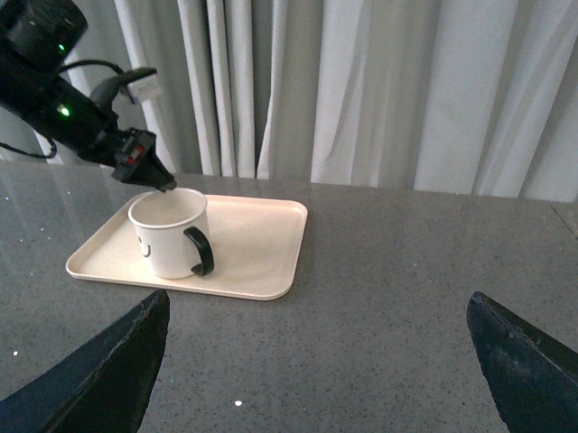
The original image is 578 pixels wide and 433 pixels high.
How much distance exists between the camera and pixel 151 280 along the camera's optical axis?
0.46 metres

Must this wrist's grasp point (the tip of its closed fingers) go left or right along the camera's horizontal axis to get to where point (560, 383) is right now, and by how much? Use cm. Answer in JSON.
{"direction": "right", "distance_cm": 4.5}

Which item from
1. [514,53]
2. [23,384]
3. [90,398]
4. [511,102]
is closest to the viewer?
[90,398]

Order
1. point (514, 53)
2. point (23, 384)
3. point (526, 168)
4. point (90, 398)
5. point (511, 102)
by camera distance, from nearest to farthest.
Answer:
1. point (90, 398)
2. point (23, 384)
3. point (514, 53)
4. point (511, 102)
5. point (526, 168)

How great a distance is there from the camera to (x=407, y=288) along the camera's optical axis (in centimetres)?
44.4

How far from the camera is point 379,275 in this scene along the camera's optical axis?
0.47 metres

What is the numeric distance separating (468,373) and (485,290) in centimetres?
13.2

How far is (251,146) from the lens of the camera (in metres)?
0.67

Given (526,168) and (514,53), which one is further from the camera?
(526,168)

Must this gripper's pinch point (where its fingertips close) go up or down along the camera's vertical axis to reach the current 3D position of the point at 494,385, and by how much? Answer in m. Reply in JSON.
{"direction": "down", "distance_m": 0.019}

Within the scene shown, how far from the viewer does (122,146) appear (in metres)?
0.38

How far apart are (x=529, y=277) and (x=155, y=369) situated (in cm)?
50.4

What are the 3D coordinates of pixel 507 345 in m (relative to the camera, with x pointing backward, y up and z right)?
(-0.083, -0.029, 0.051)

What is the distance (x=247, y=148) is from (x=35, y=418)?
640 millimetres

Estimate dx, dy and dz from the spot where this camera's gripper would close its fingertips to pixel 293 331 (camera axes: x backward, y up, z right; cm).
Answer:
(-28.9, -9.8, -0.3)

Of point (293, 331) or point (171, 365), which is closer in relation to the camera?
point (171, 365)

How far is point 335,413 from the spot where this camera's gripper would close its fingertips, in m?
0.26

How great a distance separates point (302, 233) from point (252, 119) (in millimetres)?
241

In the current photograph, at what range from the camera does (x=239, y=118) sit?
0.64 m

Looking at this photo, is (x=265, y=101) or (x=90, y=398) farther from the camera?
(x=265, y=101)

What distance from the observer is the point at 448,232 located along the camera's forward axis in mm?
546

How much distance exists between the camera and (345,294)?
0.44 meters

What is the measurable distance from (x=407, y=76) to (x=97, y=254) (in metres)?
0.54

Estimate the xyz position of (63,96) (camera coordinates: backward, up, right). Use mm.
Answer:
(-339, 119, -215)

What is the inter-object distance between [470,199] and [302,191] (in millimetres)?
296

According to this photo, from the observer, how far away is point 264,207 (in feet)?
2.01

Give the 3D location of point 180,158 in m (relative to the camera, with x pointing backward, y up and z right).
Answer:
(-0.739, 0.129, -0.224)
